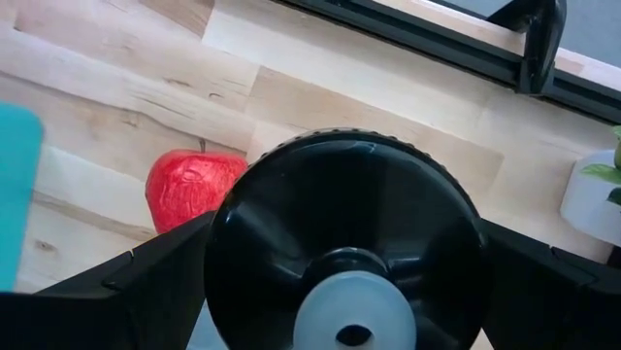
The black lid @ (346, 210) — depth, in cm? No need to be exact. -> 8 cm
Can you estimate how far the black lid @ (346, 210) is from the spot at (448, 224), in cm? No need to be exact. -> 3 cm
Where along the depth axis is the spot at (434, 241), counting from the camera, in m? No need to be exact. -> 0.08 m
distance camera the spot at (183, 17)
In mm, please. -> 270 mm
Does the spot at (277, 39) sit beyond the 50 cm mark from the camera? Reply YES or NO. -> NO
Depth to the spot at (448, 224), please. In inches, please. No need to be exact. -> 3 in
